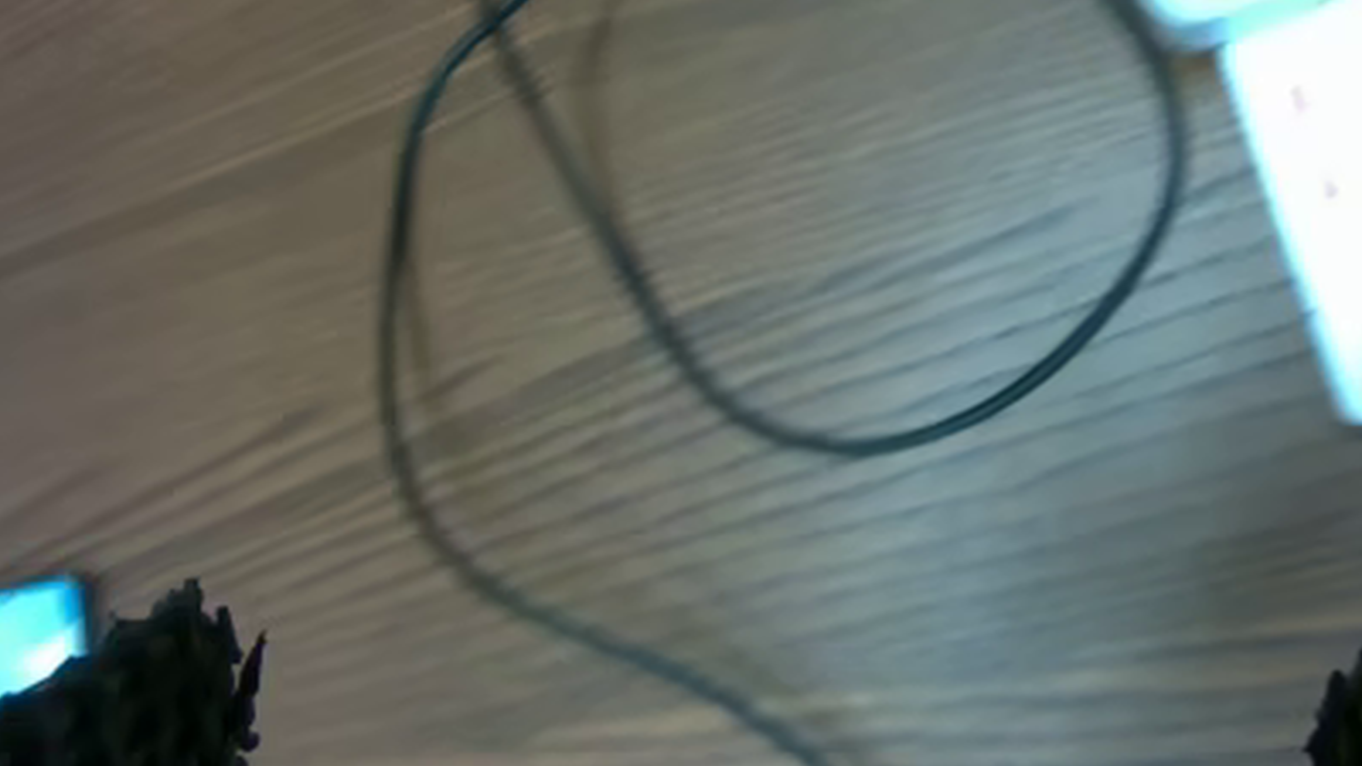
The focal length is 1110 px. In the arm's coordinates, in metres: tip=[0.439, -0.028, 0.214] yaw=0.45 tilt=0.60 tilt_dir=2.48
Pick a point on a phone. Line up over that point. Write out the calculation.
Phone: at (5, 634)
Spot straight below the gripper: (1053, 477)
Gap right in the picture ≈ -0.385 m
Gap up in the picture ≈ -0.070 m
Picture right, in the arm's axes = (cos(yaw), sin(yaw)) = (cos(0.45), sin(0.45)) = (0.900, 0.435)
Picture up, in the arm's axes = (-sin(yaw), cos(yaw)) = (-0.435, 0.900)
Move = gap right × picture right + gap up × picture up = -0.385 × (0.900, 0.435) + (-0.070) × (-0.435, 0.900) = (-0.316, -0.230) m
Goal = tip + move = (0.439, -0.028) + (-0.316, -0.230) = (0.123, -0.258) m
Distance to move = √((-0.316)² + (-0.230)²) = 0.391 m
Lined up before the move (within 0.02 m)? 0.391 ≥ 0.02, so no
